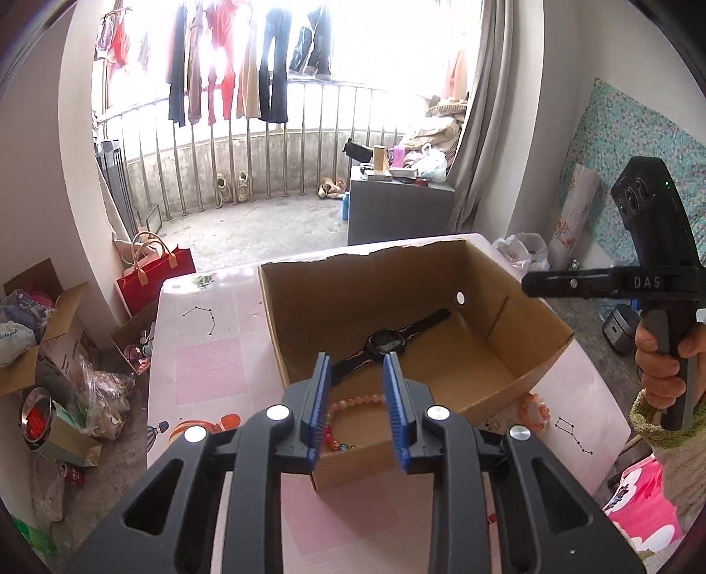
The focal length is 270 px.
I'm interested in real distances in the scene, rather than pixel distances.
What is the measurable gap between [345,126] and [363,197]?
3.760 feet

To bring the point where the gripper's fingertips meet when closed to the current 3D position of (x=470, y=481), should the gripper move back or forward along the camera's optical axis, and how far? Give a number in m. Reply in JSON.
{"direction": "back", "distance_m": 0.081}

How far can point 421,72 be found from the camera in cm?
174.1

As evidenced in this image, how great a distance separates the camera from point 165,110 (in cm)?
125.6

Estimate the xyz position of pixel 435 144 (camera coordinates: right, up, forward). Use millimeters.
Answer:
(538, 1004, 1521)

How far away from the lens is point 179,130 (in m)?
1.410

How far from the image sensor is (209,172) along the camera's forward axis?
1.738 m

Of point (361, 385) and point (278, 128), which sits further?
point (278, 128)

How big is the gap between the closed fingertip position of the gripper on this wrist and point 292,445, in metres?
0.066

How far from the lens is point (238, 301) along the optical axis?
0.399m

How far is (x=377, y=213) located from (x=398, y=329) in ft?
3.626

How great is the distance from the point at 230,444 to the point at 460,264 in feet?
1.296

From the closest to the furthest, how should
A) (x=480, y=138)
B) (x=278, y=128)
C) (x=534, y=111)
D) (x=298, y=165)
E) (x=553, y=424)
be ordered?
(x=553, y=424) → (x=534, y=111) → (x=480, y=138) → (x=278, y=128) → (x=298, y=165)

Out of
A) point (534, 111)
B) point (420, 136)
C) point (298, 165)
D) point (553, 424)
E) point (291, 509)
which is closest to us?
point (291, 509)

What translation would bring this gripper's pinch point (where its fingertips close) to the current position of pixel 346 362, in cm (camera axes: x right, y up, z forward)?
(-0.8, -4.3, 18.9)

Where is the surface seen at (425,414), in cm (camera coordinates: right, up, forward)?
(2.2, -3.6, 7.6)

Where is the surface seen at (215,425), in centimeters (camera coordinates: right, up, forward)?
(-14.8, -13.8, 24.2)

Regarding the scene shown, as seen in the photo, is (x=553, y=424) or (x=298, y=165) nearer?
(x=553, y=424)

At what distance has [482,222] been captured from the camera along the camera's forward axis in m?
1.573

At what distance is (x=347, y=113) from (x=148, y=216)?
1734 mm

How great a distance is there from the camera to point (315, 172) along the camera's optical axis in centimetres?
213.6

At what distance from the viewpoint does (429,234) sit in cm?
146.3

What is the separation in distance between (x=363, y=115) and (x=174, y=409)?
7.897ft

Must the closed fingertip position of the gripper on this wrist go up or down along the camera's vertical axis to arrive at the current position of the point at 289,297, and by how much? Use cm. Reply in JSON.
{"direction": "up", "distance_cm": 3.5}

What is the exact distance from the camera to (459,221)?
1.636 metres

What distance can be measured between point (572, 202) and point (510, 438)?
1881 millimetres
